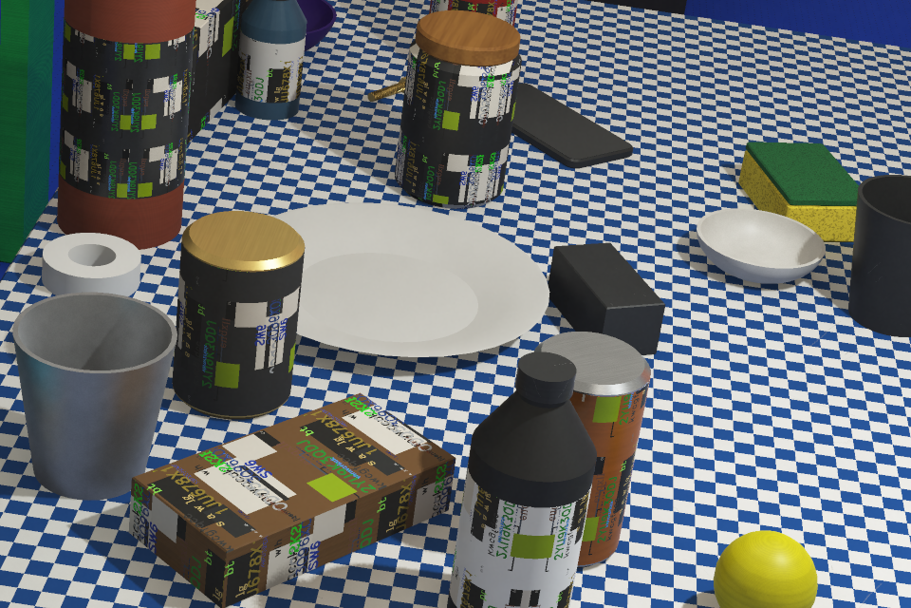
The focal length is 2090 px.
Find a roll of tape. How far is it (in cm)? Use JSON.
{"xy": [91, 265], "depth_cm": 142.5}
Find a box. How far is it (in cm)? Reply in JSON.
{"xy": [289, 498], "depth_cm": 114.5}
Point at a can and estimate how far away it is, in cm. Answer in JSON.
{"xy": [237, 313], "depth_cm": 124.0}
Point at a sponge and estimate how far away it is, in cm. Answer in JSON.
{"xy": [802, 186], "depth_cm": 160.0}
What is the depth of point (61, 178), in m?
1.46
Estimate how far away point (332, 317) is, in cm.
139.9
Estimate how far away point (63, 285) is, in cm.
138.1
